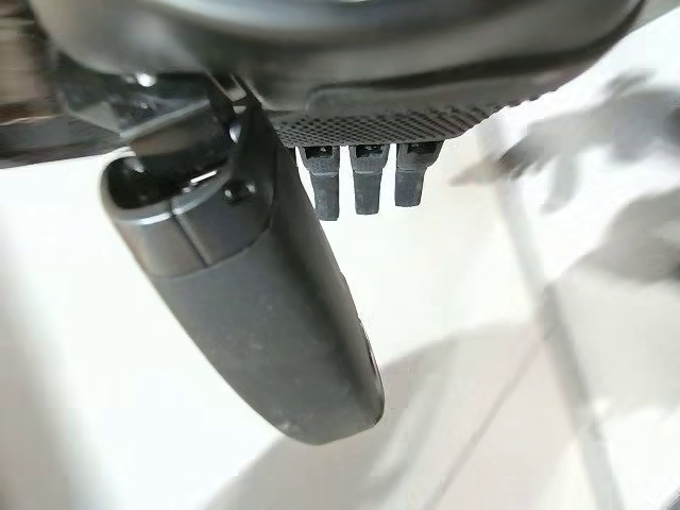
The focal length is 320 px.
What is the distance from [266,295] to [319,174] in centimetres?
10.5

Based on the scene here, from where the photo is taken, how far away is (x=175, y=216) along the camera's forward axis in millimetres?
48

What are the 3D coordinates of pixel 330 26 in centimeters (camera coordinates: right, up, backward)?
(-0.1, 3.1, -4.1)

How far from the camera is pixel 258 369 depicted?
71 millimetres

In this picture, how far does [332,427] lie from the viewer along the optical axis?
93 mm

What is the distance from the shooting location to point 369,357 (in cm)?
9.2

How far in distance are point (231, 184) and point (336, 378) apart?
2.09 inches

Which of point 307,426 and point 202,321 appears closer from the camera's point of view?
point 202,321

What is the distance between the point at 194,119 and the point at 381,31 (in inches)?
1.20

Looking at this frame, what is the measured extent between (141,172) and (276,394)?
56mm

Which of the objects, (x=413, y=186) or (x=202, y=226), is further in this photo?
(x=413, y=186)

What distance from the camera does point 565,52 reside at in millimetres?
49

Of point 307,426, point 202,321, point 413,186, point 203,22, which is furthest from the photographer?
point 413,186

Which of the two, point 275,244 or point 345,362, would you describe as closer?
point 275,244

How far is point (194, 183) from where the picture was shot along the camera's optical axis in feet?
0.181

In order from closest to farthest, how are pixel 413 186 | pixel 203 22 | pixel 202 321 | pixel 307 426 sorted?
pixel 203 22 < pixel 202 321 < pixel 307 426 < pixel 413 186

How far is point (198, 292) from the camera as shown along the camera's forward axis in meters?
0.057

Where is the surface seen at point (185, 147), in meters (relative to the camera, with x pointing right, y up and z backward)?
(-0.025, 0.019, -0.053)

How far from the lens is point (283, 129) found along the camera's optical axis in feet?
0.262

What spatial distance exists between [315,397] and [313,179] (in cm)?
10.8

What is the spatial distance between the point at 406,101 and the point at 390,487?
1.300ft

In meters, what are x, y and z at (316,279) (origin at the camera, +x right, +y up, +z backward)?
(-0.005, -0.003, -0.067)

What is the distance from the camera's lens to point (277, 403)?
3.15 inches
